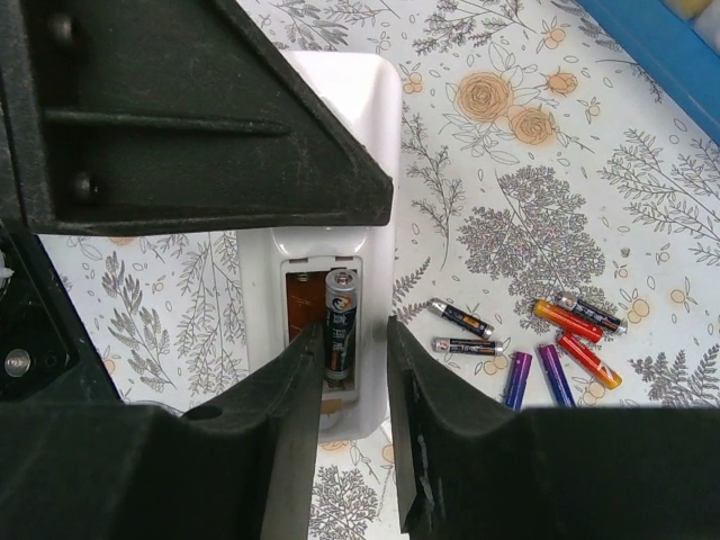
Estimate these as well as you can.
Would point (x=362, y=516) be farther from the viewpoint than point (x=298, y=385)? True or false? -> True
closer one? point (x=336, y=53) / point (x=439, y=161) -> Point (x=336, y=53) is nearer.
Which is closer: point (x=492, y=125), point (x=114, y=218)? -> Should be point (x=114, y=218).
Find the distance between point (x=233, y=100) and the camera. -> Estimated at 3.9 inches.
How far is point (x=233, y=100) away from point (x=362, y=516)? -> Looks like 10.4 inches.
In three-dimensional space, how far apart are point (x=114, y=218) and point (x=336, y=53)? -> Around 2.7 inches, point to point.
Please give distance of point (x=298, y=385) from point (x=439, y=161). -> I get 10.0 inches.
